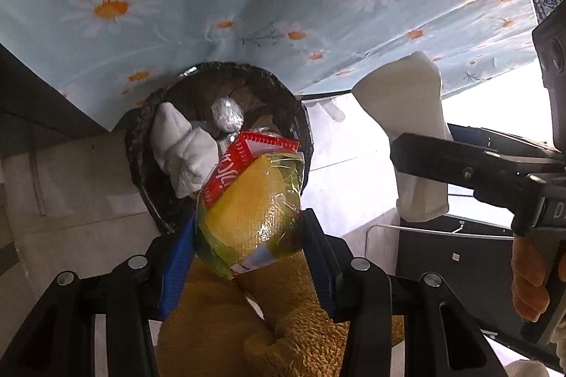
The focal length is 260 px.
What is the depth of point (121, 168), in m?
0.74
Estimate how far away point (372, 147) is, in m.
1.13
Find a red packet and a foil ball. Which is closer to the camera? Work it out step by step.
Red packet: at (246, 165), depth ~ 11.7 cm
Foil ball: at (227, 115), depth ~ 38.7 cm
Comparison: 11.7 < 38.7
Closer to the camera: red packet
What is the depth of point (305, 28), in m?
0.22
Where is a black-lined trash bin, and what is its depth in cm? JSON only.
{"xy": [138, 140], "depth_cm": 27.0}
